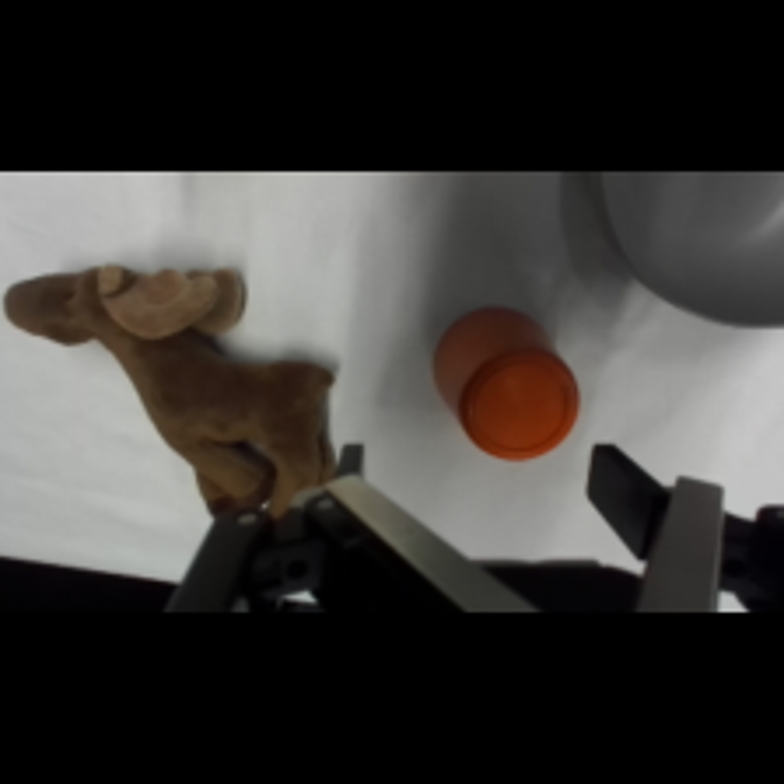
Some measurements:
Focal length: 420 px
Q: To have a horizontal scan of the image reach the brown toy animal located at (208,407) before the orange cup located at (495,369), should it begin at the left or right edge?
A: left
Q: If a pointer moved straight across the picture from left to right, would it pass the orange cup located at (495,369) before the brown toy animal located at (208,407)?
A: no
